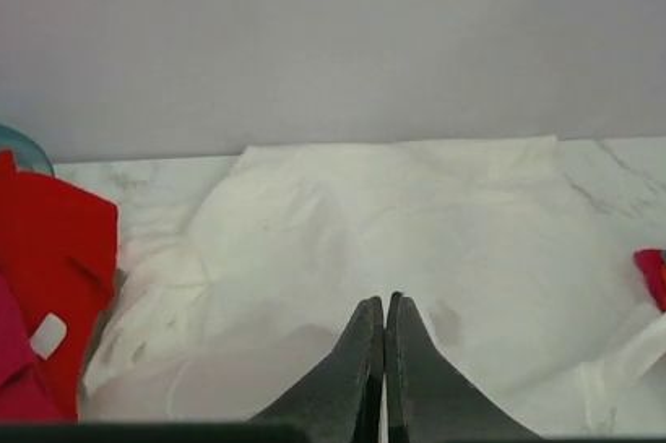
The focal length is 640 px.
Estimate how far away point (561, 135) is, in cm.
81.0
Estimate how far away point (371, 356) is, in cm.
10.3
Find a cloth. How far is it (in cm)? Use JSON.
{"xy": [46, 232], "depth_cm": 44.9}
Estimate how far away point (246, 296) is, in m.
0.57
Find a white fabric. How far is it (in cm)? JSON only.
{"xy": [237, 297], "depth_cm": 56.5}
